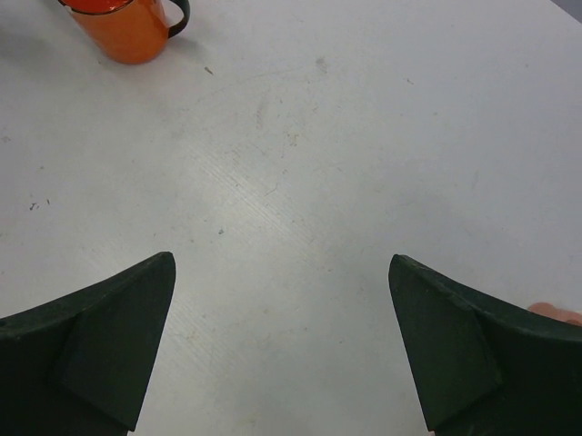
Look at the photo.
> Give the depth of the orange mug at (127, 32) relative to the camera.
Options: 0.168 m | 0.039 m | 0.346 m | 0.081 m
0.346 m
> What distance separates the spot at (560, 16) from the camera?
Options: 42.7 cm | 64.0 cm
42.7 cm
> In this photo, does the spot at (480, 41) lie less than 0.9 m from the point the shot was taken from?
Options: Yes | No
Yes
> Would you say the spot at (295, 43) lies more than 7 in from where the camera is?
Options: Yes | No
Yes
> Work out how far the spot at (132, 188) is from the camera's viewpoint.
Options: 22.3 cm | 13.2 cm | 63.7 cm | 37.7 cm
37.7 cm
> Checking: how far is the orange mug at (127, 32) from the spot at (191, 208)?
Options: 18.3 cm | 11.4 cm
18.3 cm
